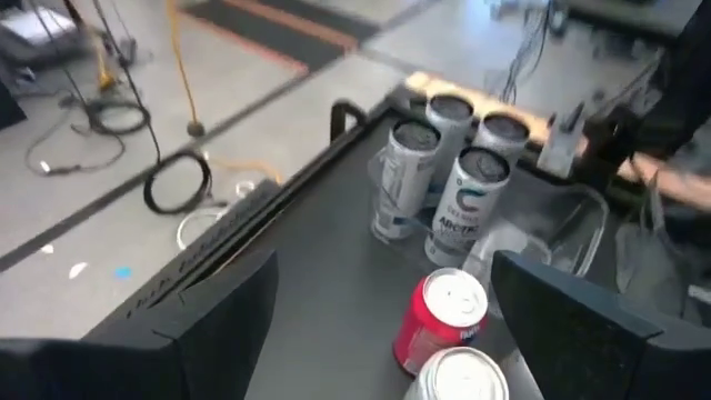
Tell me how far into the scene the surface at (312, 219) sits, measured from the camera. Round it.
0.50 m
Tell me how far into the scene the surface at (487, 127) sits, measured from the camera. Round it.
0.40 m
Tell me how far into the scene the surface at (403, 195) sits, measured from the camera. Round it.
0.42 m
